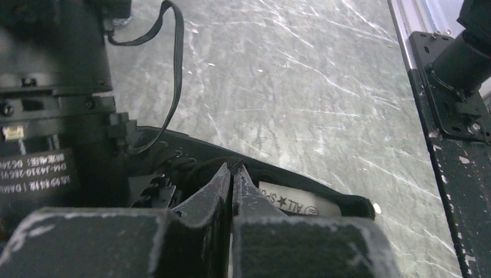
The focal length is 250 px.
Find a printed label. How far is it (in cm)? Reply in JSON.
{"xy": [40, 174], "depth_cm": 10.0}
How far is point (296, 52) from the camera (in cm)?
36.5
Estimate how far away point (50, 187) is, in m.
0.102
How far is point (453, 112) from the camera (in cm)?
31.3
